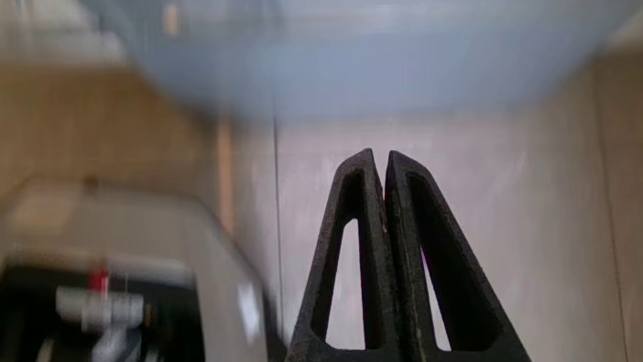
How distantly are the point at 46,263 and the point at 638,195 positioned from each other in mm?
998

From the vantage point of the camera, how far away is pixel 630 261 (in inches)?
41.51

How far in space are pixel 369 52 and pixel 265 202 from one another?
0.43 meters

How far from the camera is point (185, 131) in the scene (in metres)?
1.11

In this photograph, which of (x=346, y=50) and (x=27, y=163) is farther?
(x=27, y=163)

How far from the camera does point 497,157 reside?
1092mm

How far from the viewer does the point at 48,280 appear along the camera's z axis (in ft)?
2.61

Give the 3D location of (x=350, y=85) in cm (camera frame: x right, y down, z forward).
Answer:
(4.4, -14.4, 89.4)

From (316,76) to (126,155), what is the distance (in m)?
0.46

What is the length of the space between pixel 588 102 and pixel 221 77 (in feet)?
2.30

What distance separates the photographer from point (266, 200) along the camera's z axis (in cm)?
110.4

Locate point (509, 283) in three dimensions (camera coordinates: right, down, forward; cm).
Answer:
(34.2, 18.7, 105.5)

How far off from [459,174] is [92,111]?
0.70 meters

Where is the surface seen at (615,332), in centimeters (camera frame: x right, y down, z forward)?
(53.1, 27.3, 104.0)

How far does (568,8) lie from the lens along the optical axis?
67.4 cm

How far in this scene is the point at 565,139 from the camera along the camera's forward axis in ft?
3.57

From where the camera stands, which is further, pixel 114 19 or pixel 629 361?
pixel 629 361

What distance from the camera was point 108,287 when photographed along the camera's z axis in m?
0.80

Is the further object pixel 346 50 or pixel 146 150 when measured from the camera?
pixel 146 150

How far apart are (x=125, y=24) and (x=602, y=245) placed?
890mm

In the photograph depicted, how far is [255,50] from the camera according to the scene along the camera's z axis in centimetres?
72.6
